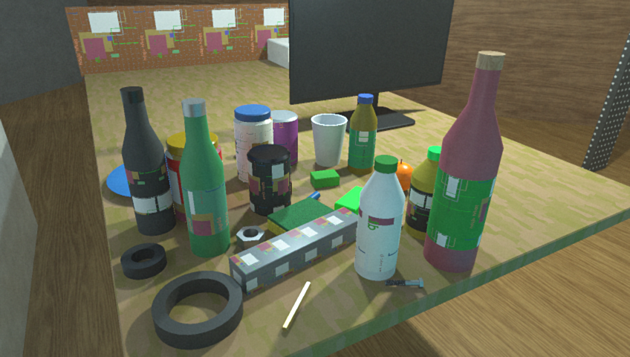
> Give me the range from the camera to the monitor at (365,50).
a. 1935 millimeters
b. 3551 millimeters
c. 1054 millimeters
d. 6516 millimeters
c. 1054 millimeters
> Which one is less deep in the scene, point (241,158) or the bottle at (466,174)?
a. the bottle at (466,174)
b. point (241,158)
a. the bottle at (466,174)
> What depth does the camera see point (316,59) at?
a. 996 millimeters
b. 542 millimeters
a. 996 millimeters
> What's the 3D distance the monitor at (365,50) to the bottle at (466,174)?
a. 429 millimeters
b. 637 millimeters
c. 289 millimeters
d. 946 millimeters
b. 637 millimeters
> which is nearer, point (269,261) or point (383,114)
a. point (269,261)
b. point (383,114)
a. point (269,261)
> Tell me the distance from the viewpoint to point (319,344).
a. 281 millimeters
b. 1312 millimeters
c. 469 millimeters
d. 785 millimeters
c. 469 millimeters
> Judge whether point (163,126) lies more than 2000 millimeters away from the camera.
a. No
b. Yes
a. No
